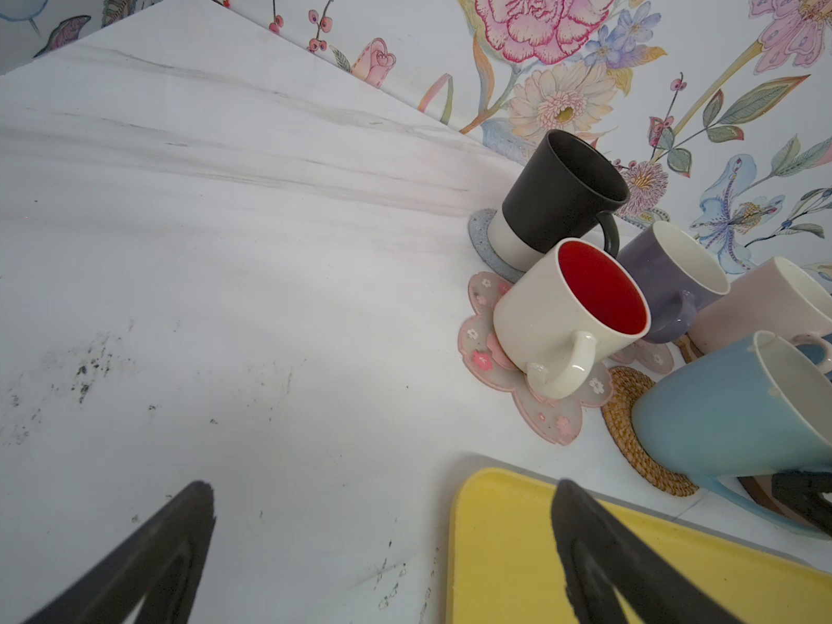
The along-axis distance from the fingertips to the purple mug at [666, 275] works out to 23.4cm.
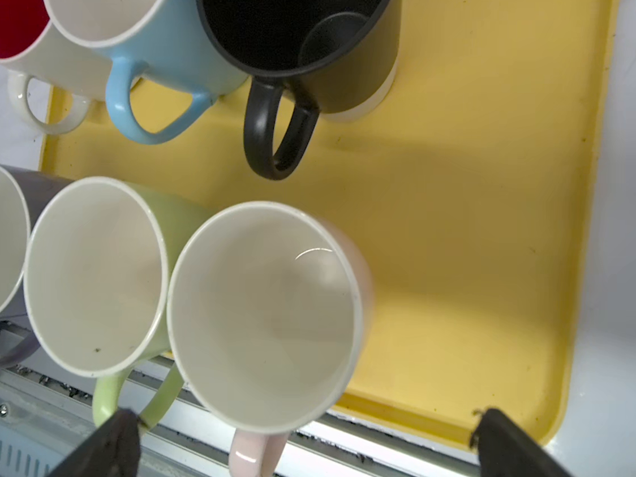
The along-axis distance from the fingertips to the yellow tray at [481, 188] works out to 13.7cm.
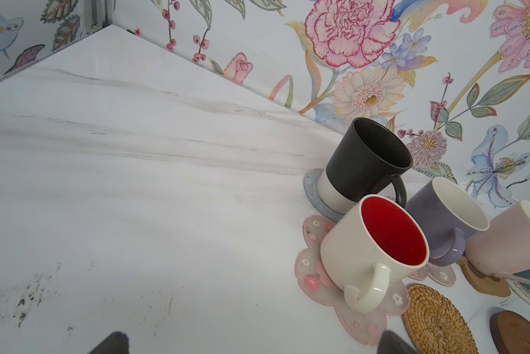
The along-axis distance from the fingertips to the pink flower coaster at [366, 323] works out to 13.7cm.
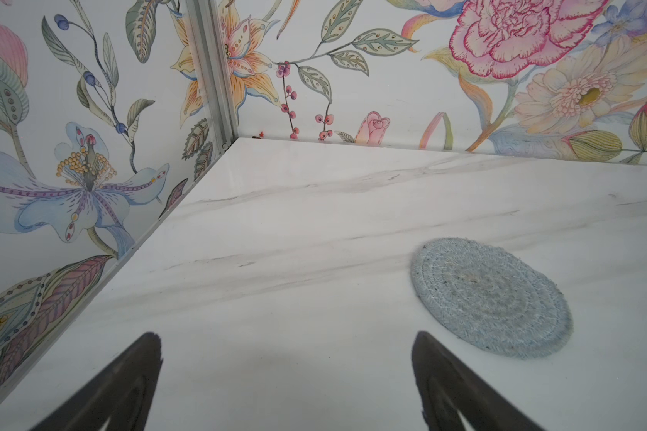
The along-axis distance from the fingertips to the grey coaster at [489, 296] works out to 9.5cm.
